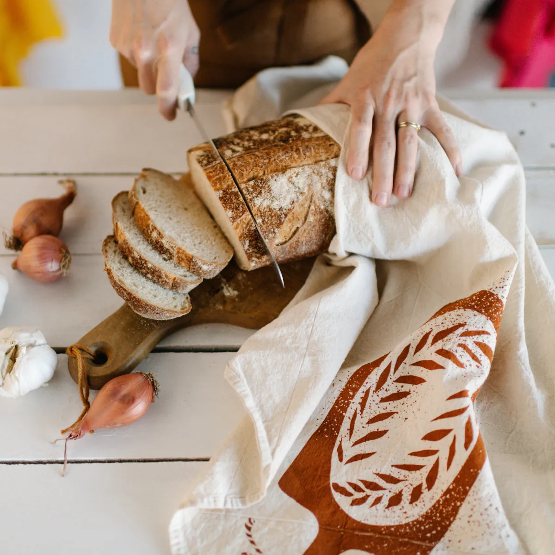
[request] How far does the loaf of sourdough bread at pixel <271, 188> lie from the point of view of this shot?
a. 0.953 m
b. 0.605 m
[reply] b
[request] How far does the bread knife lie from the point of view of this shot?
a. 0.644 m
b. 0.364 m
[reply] a
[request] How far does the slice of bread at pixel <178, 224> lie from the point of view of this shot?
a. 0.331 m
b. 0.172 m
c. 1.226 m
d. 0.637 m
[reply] d
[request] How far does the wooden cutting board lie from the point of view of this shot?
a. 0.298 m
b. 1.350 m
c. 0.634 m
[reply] c
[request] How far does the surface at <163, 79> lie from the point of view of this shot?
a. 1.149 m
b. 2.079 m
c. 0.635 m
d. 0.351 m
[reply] c
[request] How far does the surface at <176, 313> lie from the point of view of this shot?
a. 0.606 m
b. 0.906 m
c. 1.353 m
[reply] a
